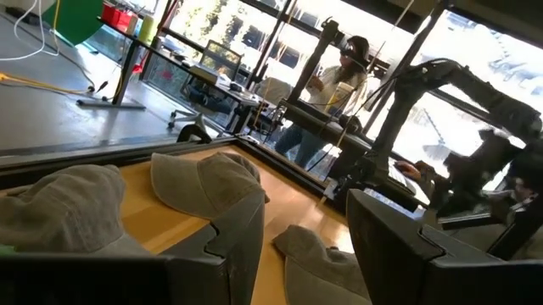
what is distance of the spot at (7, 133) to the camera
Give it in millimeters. Approx. 1870 millimeters
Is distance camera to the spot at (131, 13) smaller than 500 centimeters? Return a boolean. True
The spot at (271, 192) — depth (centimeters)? Approx. 66.7 centimeters
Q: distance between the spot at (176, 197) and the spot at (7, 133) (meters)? Approx. 2.226 meters
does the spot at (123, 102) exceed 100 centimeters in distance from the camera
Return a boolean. True
